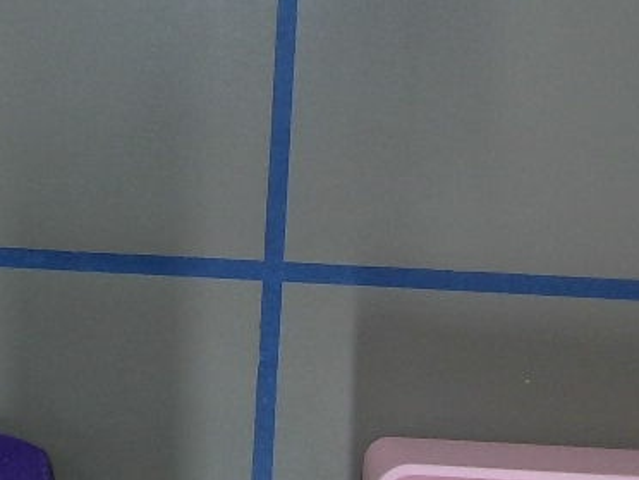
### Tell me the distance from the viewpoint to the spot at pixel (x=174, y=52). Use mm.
401 mm

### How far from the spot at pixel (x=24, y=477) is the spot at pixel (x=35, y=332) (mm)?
71 mm

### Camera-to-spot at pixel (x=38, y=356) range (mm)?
391 mm

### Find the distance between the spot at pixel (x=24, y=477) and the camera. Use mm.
367 mm

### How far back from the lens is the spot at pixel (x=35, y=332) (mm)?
391 mm

